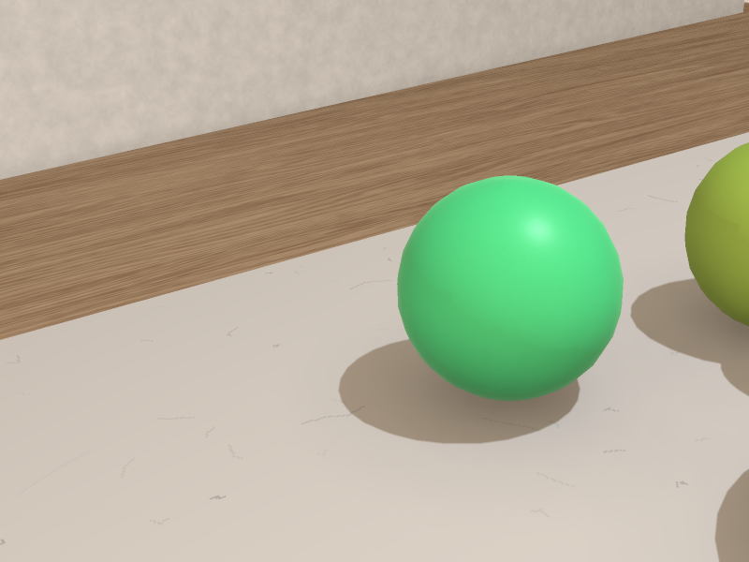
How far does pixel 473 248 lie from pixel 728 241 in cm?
7.9

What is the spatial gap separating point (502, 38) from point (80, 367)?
4088mm

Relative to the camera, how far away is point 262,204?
2728mm

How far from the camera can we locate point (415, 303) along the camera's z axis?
23.9 centimetres

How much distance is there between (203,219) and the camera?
263.9cm

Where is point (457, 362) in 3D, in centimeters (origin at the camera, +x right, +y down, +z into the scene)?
(2.0, 1.9, 23.6)

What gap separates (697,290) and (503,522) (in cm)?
13.5

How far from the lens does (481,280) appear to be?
0.743 ft

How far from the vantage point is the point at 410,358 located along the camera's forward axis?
28.1 centimetres

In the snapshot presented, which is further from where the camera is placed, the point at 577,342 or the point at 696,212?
the point at 696,212

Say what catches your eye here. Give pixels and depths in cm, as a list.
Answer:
- ball (509,288): 22.5 cm

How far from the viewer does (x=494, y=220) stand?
0.230m

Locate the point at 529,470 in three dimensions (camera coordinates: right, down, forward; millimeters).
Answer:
(36, 44, 229)

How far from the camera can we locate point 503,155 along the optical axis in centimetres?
305.1

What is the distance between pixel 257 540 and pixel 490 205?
92mm

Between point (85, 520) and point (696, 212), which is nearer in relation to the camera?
point (85, 520)

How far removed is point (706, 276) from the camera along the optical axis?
0.275 metres

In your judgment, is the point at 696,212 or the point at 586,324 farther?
the point at 696,212
